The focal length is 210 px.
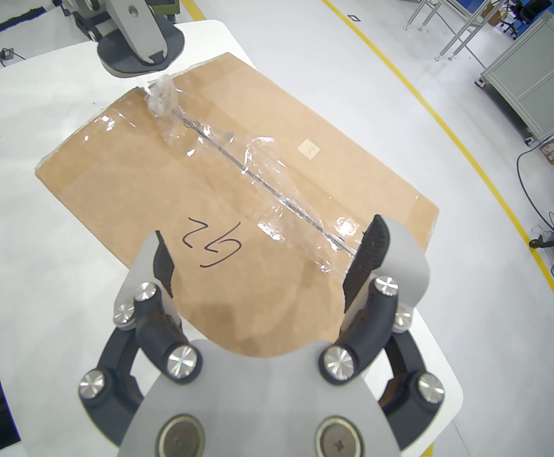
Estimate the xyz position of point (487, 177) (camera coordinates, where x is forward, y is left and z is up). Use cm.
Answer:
(141.6, -164.0, 31.0)

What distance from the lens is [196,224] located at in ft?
0.530

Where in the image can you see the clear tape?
(259, 173)

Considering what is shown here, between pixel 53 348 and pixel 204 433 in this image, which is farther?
pixel 53 348

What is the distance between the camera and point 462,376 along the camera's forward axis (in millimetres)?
949

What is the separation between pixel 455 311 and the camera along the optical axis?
105.7cm

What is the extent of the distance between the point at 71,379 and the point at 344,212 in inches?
15.59

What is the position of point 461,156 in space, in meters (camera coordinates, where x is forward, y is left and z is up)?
(1.424, -1.418, 0.457)

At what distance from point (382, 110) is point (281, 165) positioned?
5.302 feet

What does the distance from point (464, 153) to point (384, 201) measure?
189.9 cm

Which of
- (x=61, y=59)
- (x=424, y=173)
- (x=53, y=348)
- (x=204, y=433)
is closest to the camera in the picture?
(x=204, y=433)

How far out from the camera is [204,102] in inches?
8.18

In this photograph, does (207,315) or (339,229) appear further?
(339,229)

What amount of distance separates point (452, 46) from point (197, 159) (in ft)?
10.568

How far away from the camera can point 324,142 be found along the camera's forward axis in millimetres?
208

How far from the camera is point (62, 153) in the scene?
166 millimetres

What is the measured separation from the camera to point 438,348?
33.3cm

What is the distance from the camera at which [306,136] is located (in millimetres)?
208
